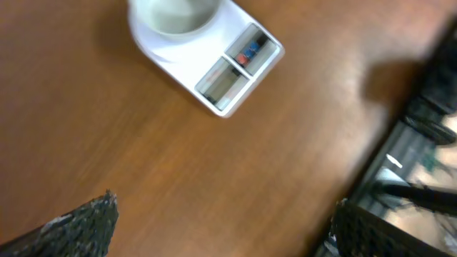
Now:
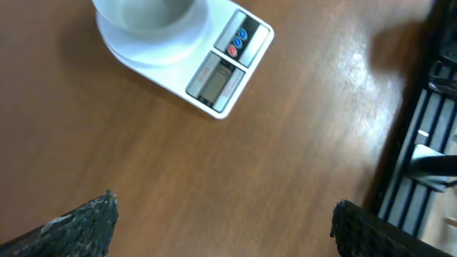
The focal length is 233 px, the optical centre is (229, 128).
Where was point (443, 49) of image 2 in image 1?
[424, 89]
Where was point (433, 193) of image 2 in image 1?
[388, 210]
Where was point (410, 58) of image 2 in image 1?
[398, 91]
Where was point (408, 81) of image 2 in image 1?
[390, 111]
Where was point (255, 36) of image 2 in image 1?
[264, 49]
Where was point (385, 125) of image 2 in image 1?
[362, 146]
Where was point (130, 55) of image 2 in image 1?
[153, 48]
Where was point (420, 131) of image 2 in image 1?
[389, 157]
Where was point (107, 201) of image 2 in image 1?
on the gripper
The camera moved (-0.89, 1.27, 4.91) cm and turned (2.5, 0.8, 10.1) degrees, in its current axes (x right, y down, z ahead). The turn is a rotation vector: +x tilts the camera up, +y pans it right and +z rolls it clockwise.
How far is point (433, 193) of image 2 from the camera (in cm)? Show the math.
In image 1: (388, 210)
Lens distortion: small
Without the rotation = (388, 210) rotated by (-2.5, -0.8, -10.1) degrees = (398, 191)
Parallax in x = 398 − 433 = -35 px
Pixels from centre = 398 − 229 = 169 px
Depth = (focal length × move right − pixels from centre × move ahead) / parallax = (233 × (-0.89) − 169 × 4.91) / (-35) = (-207.37 − 829.79) / (-35) = -1037.16 / (-35) = 29.6 cm
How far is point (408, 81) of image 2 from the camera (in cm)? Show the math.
In image 1: (390, 111)
Lens distortion: small
Without the rotation = (390, 111) rotated by (-2.5, -0.8, -10.1) degrees = (380, 94)
Parallax in x = 380 − 408 = -28 px
Pixels from centre = 380 − 229 = 151 px
Depth = (focal length × move right − pixels from centre × move ahead) / parallax = (233 × (-0.89) − 151 × 4.91) / (-28) = (-207.37 − 741.41) / (-28) = -948.78 / (-28) = 33.9 cm
